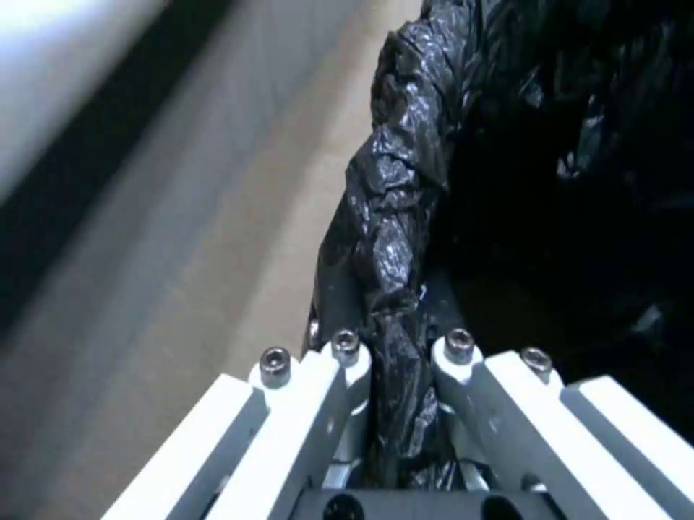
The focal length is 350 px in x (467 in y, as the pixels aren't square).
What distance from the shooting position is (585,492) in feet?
0.173

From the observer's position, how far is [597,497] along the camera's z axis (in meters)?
0.052
